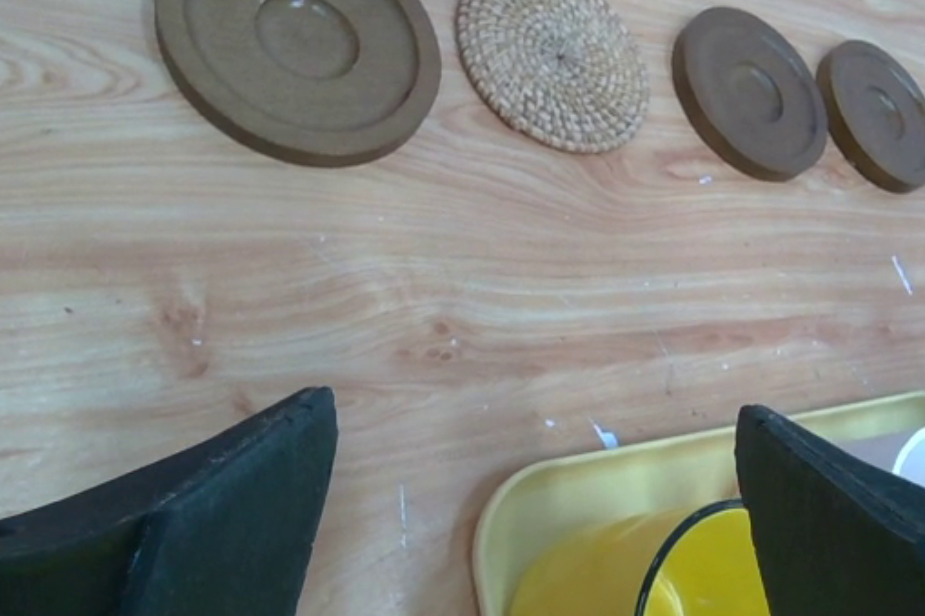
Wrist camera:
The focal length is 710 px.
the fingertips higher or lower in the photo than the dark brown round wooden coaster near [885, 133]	lower
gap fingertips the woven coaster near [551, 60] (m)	0.245
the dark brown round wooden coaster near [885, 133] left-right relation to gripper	right
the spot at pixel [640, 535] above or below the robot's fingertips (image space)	below
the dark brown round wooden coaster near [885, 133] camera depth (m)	0.461
